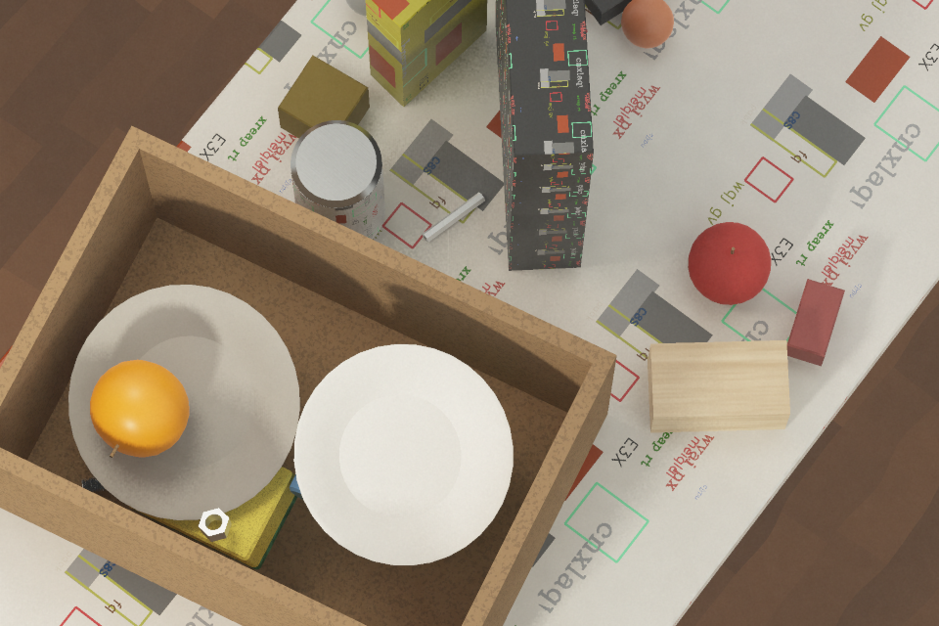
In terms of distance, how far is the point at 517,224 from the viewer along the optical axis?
2.739 m

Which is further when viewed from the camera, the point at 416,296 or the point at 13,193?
the point at 13,193

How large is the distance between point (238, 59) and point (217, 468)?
993mm

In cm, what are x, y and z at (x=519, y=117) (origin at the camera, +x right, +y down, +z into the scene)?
(3.4, -13.2, 258.9)

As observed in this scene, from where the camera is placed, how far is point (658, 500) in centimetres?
280.8

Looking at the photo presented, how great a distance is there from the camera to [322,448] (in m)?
2.667

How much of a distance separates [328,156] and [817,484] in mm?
932

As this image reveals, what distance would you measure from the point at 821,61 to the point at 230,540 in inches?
23.32

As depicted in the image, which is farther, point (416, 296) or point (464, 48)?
point (464, 48)

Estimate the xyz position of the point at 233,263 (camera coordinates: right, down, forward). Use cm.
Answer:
(-17.6, -3.7, 285.2)

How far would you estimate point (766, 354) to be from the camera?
2.788 meters

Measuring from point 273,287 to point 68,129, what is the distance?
826 mm

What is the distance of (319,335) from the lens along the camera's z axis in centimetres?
283.7

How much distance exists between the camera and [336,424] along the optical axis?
2674 mm

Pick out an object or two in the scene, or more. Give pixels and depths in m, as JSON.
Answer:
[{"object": "plate", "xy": [220, 391], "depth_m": 2.718}, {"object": "cube", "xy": [322, 99], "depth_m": 2.838}]

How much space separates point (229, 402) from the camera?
2.717 metres

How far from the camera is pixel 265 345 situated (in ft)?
8.863

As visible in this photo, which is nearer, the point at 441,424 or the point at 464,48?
the point at 441,424
